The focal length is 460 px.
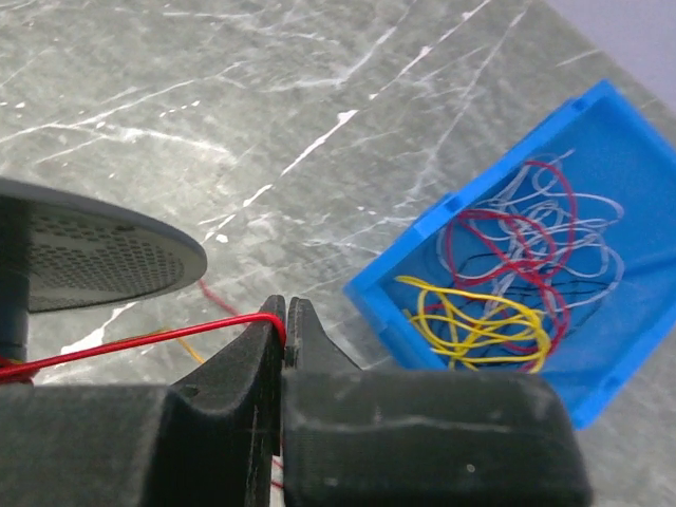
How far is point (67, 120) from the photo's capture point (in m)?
0.370

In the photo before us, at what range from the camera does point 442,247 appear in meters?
0.403

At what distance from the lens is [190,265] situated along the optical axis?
139mm

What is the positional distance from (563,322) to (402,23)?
328mm

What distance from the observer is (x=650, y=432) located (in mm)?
400

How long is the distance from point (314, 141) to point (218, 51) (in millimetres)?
126

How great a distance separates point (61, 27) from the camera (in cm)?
39.4

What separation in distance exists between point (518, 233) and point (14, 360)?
14.69 inches

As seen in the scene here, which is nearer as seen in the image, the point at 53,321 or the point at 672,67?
the point at 53,321

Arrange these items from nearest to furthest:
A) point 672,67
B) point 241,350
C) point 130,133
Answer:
point 241,350 → point 130,133 → point 672,67

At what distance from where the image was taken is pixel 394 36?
1.533 ft

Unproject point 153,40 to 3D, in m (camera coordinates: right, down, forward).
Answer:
(-0.170, -0.196, 0.409)

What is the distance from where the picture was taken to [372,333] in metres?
0.374

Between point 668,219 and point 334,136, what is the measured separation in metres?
0.275

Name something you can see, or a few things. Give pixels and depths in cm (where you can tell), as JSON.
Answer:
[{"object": "spool", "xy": [96, 254], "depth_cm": 12.3}, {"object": "red cable", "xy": [115, 346]}]

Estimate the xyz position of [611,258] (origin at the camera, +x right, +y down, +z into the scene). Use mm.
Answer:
(238, 4, 415)

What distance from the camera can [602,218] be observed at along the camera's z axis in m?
0.397

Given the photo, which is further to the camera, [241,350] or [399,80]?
[399,80]
